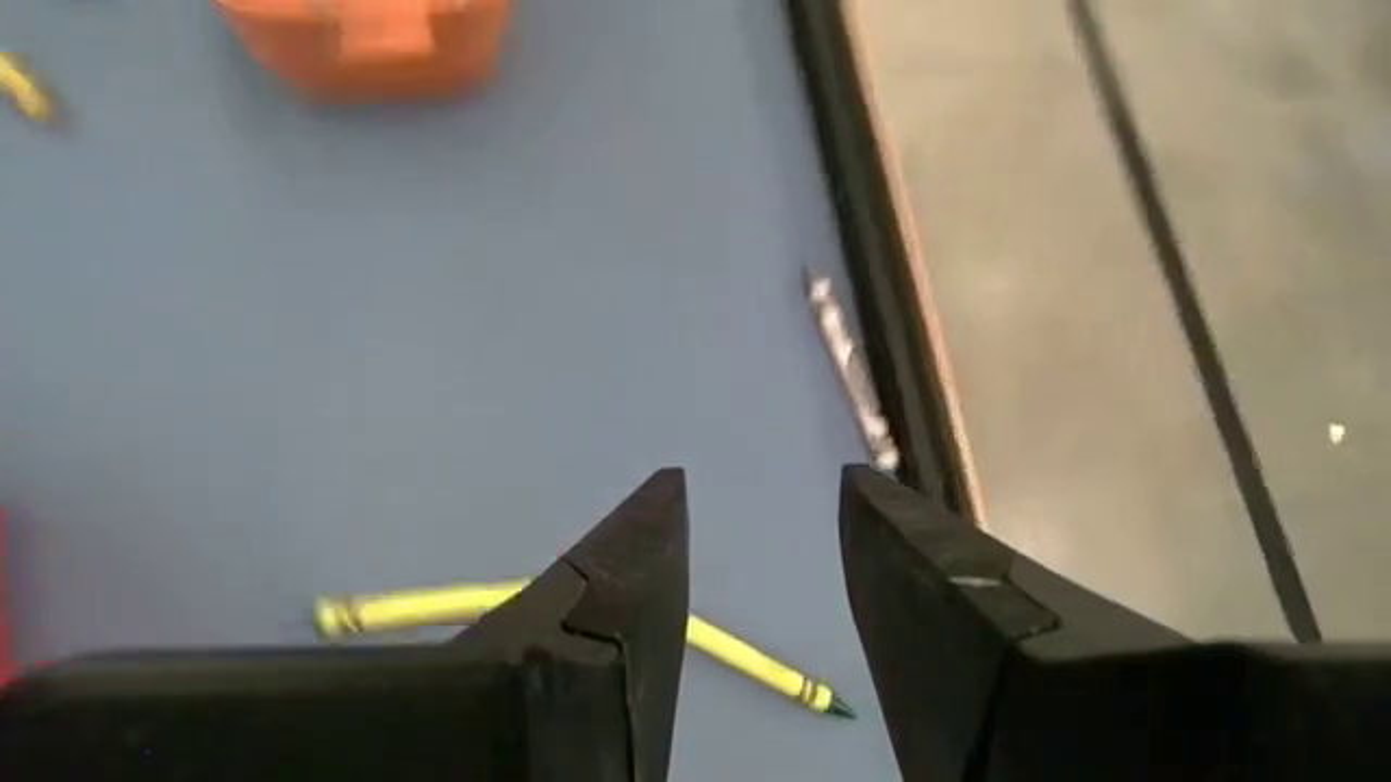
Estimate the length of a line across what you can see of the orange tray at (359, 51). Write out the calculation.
Real size ≈ 8.3 cm
Edge pixels: (251, 51), (498, 51)
Size in the image = 498 - 251 = 247 px
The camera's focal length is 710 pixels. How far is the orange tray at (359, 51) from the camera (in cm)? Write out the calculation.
Depth = focal length · real size / size in the image = 710 · 8.3 / 247 = 23.9 cm
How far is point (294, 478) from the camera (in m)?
0.229
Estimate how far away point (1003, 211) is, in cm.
139.2
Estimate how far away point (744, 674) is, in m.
0.248
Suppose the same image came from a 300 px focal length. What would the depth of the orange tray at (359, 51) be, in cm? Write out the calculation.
Depth = focal length · real size / size in the image = 300 · 8.3 / 247 = 10.1 cm
